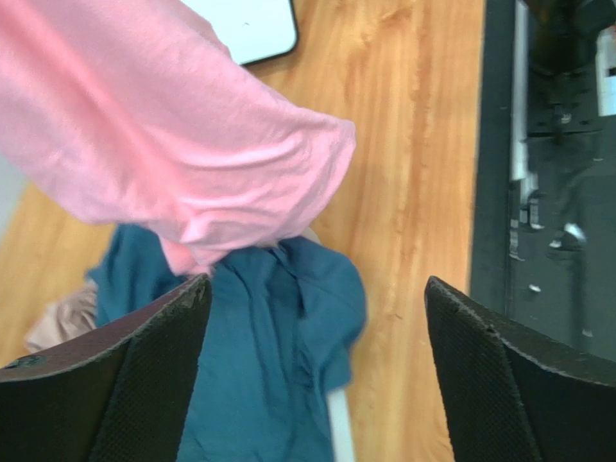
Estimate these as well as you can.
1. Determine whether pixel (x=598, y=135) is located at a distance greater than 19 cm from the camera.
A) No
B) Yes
B
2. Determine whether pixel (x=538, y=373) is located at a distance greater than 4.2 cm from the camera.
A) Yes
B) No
A
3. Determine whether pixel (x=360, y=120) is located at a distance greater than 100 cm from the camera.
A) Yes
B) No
B
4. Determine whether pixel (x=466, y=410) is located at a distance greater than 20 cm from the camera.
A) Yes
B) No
B
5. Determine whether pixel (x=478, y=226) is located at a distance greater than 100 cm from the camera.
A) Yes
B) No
B
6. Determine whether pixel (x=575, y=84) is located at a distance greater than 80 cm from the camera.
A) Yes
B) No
B
